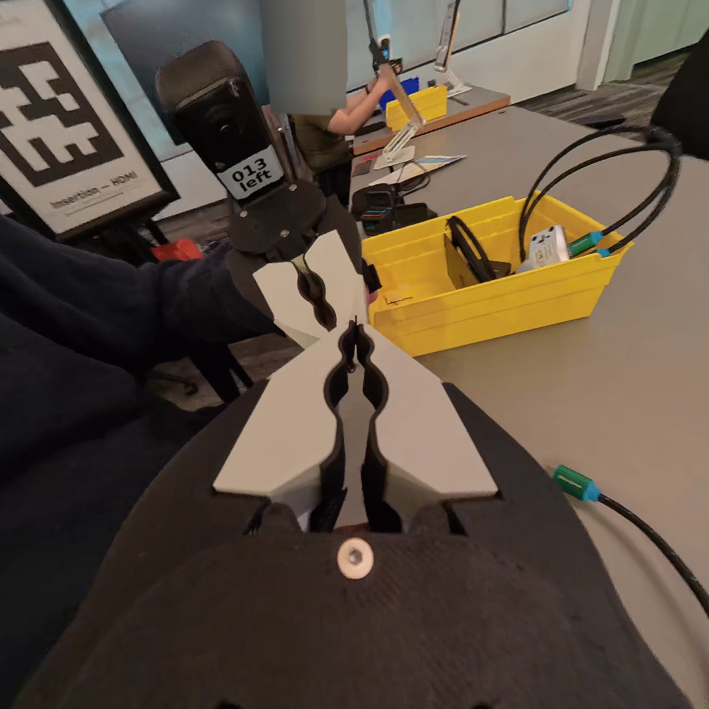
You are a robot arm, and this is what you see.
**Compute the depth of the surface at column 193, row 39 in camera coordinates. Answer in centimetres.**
Approximately 261.2 centimetres.

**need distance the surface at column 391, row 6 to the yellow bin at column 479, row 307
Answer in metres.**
I'd say 5.077 metres.

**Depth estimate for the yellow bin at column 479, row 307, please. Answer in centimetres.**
Roughly 35.9 centimetres from the viewpoint.

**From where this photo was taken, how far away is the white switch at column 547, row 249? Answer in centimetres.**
Approximately 37.9 centimetres.

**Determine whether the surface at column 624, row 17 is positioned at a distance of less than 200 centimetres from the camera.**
no

